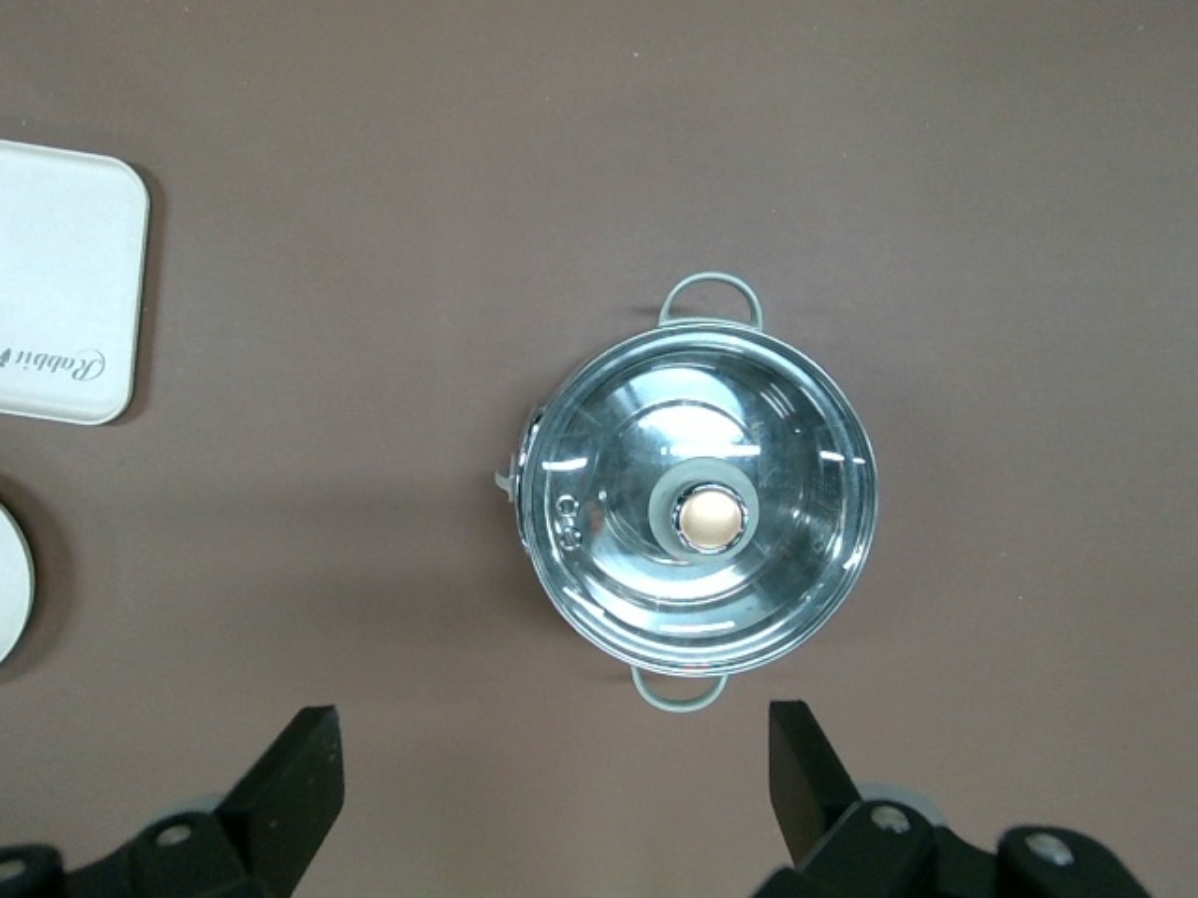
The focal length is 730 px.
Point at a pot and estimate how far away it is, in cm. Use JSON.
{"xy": [701, 507], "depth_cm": 47.3}
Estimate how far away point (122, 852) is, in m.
0.102
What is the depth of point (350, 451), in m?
0.613
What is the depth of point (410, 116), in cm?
59.0
